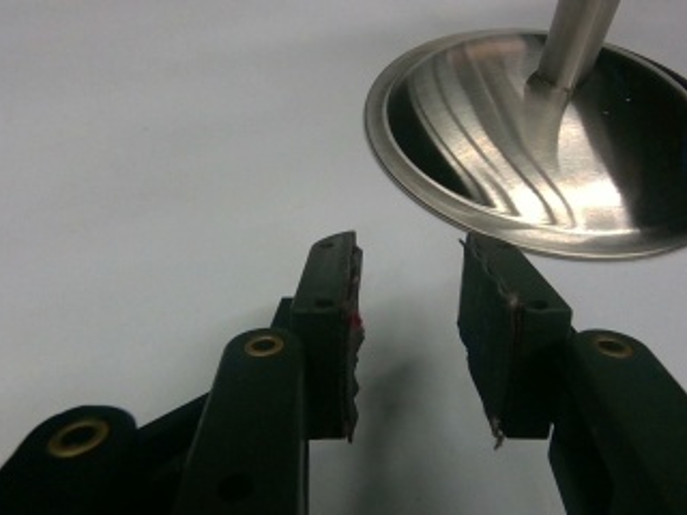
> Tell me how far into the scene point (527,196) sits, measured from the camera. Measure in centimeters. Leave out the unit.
15.3
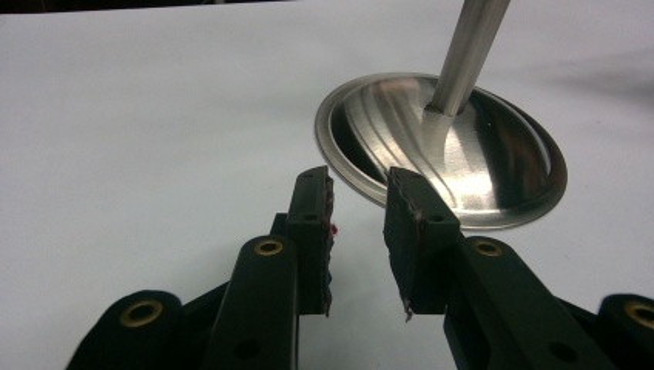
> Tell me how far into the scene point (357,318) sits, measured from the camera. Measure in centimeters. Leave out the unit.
12.2
